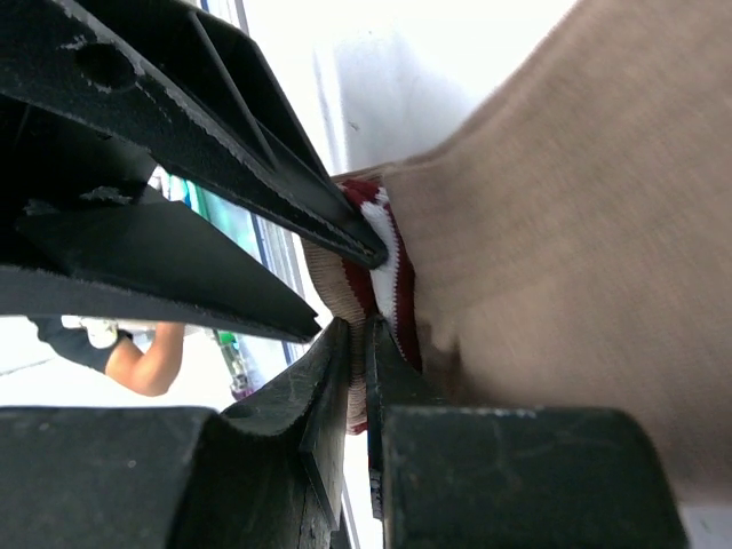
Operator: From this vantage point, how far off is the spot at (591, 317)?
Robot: 83 mm.
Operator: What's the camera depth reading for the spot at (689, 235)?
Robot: 65 mm.
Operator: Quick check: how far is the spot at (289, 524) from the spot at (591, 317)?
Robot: 62 mm.
